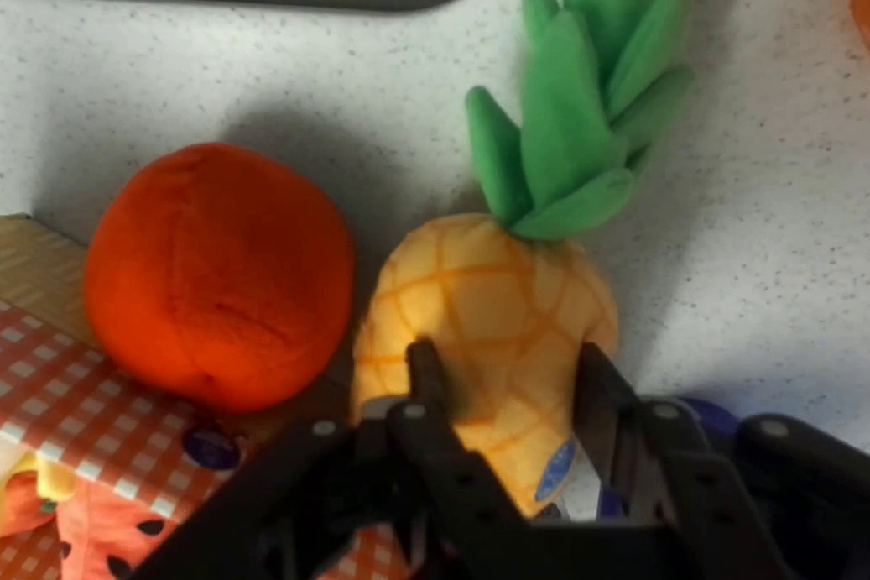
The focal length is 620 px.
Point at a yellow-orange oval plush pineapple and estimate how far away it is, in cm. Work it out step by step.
Location: (487, 293)
Edges: (365, 313), (573, 388)
Size in the image = sqrt((573 - 365)^2 + (388 - 313)^2) = 221 px
Physical size ≈ 6.1 cm
Distance from the camera = focal length * physical size / size in the image = 620 * 6.1 / 221 = 17.1 cm
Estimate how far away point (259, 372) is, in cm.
17.2
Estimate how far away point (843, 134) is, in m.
0.177
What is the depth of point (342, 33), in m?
0.187
